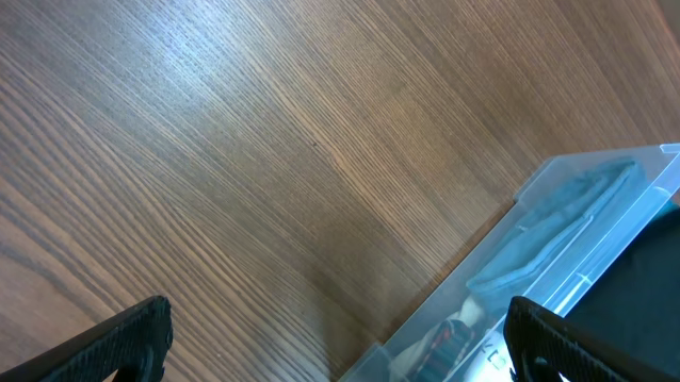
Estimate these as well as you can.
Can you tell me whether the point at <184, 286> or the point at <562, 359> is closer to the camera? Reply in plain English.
The point at <562, 359>, by the look of it.
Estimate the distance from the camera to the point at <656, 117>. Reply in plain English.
39.1cm from the camera.
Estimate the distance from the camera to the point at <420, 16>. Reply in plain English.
About 31.7cm from the camera.
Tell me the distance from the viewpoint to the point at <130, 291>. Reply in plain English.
Around 28.6cm.
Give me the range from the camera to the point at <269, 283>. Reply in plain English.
31.1cm.
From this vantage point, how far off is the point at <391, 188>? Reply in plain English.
About 32.8cm from the camera.
